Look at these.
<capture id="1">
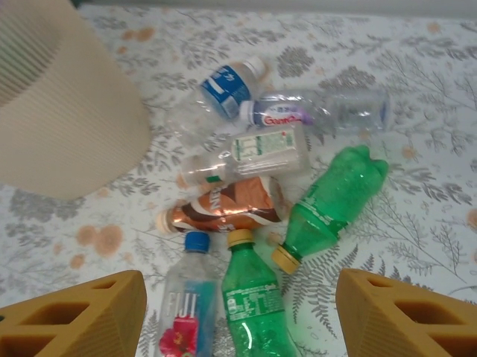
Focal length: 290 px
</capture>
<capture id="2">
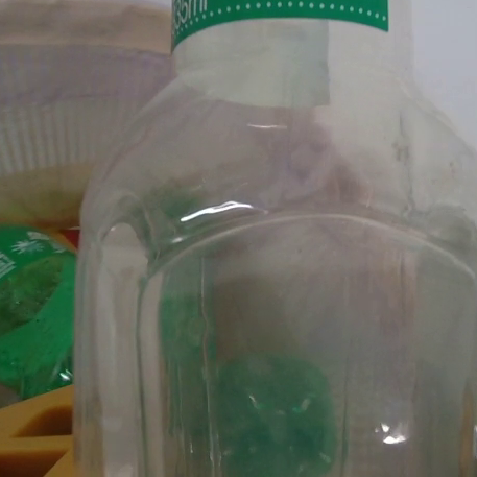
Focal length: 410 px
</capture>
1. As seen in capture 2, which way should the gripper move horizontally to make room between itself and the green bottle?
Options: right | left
right
